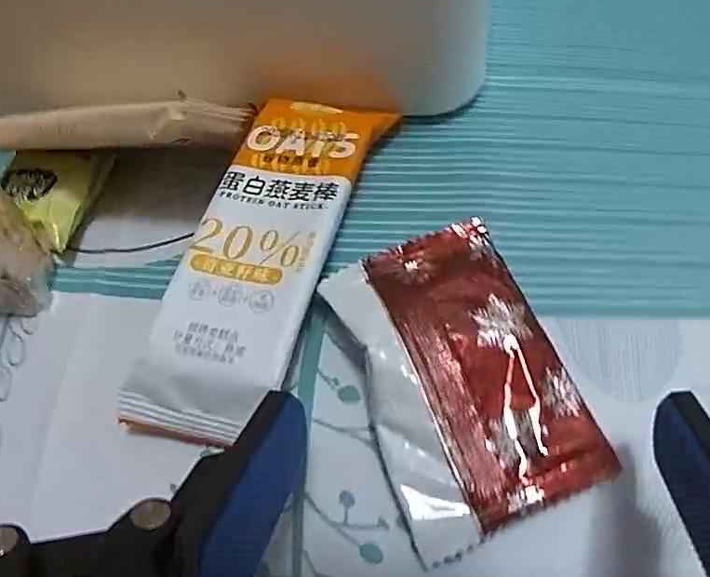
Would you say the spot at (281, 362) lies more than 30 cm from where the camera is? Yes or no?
no
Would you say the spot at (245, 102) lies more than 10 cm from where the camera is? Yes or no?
yes
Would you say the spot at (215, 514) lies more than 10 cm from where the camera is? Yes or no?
no
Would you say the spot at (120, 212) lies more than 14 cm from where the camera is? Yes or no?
yes
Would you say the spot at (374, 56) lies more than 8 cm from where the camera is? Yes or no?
yes
